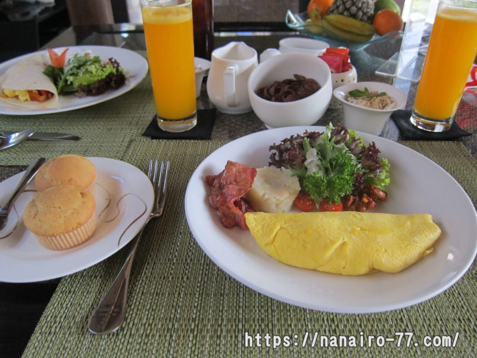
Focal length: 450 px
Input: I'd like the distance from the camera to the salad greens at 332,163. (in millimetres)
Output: 486 mm
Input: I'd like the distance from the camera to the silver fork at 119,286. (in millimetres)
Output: 406 mm
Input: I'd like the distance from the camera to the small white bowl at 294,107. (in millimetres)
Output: 570 mm
